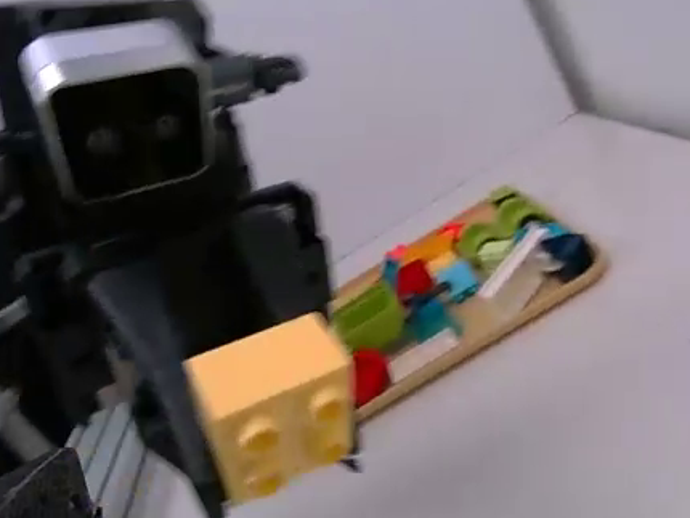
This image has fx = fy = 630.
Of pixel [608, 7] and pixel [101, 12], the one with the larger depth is pixel [608, 7].
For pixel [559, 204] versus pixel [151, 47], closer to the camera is pixel [151, 47].
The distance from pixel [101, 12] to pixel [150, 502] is 555 millimetres.
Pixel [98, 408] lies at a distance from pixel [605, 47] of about 725 millimetres.
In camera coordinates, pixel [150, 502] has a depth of 638 millimetres.
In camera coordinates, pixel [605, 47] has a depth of 739 millimetres.
